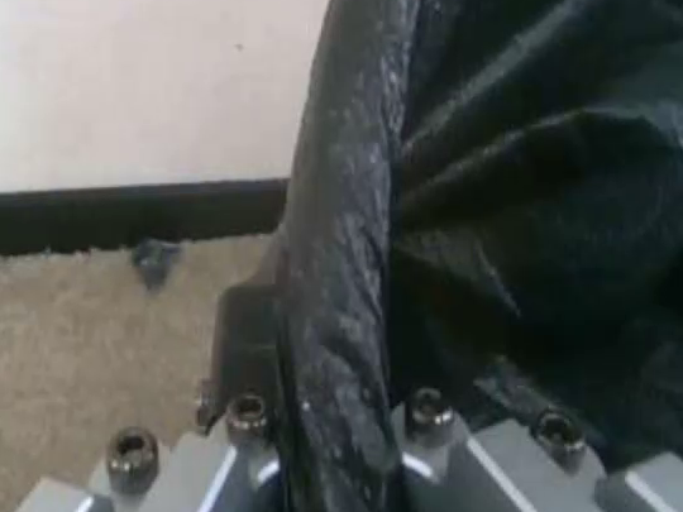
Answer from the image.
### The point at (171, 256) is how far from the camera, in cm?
57.1 cm

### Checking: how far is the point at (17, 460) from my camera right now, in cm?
44.3 cm

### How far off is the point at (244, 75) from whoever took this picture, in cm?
50.8 cm

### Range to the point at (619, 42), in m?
0.176 m

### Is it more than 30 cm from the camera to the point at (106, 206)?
yes

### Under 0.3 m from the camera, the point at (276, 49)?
no

